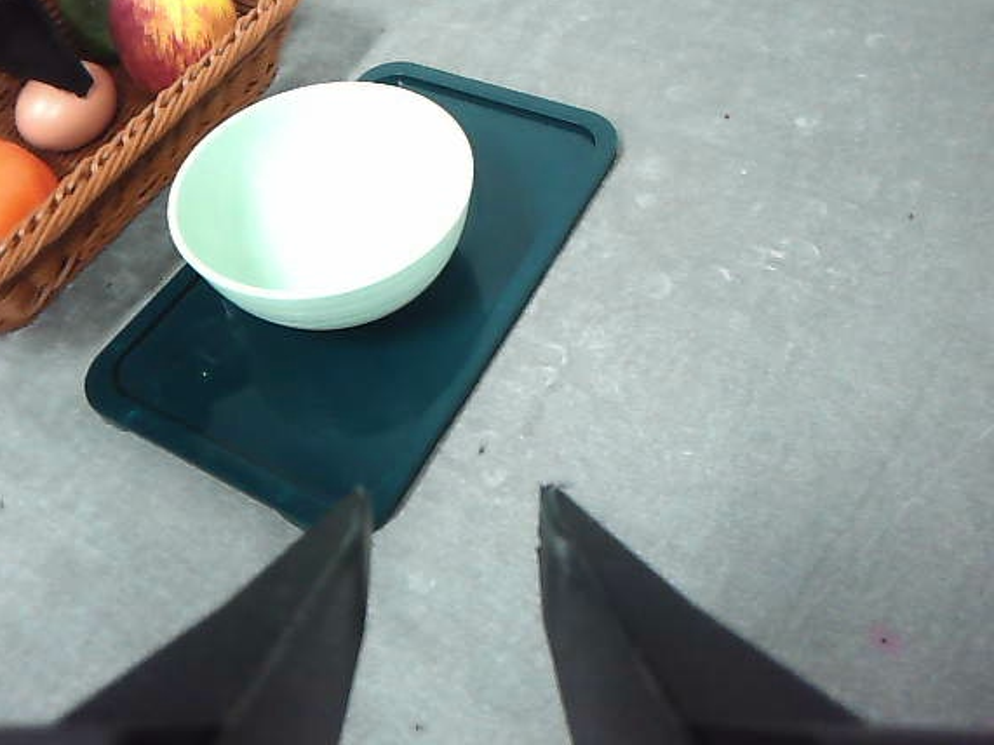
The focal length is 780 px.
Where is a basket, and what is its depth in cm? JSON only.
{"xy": [110, 178], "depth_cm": 36.9}
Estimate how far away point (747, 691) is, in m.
0.071
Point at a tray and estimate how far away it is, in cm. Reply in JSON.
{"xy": [300, 418], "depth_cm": 34.3}
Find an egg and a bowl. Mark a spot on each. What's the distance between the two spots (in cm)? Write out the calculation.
Egg: at (56, 119), depth ≈ 42.7 cm
Bowl: at (319, 206), depth ≈ 39.8 cm
Offset across the image ≈ 15.5 cm
Depth offset = 42.7 - 39.8 = 2.9 cm
Distance = √(offset across the image² + depth offset²) = √(15.5² + 2.9²) = 15.8 cm
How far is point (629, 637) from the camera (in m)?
0.080
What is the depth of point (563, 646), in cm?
10.4
